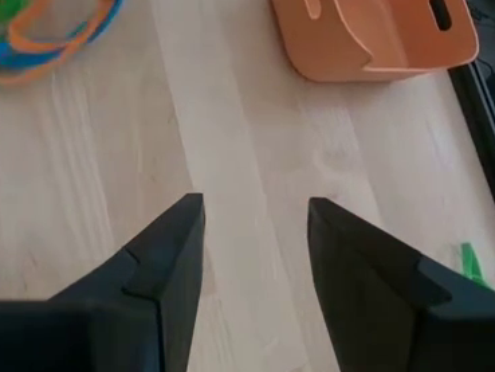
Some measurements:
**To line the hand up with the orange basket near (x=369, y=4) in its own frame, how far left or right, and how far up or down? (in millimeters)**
right by 117, then up by 31

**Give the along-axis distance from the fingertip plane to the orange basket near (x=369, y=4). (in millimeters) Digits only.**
285

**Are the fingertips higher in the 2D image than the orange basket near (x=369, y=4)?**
no

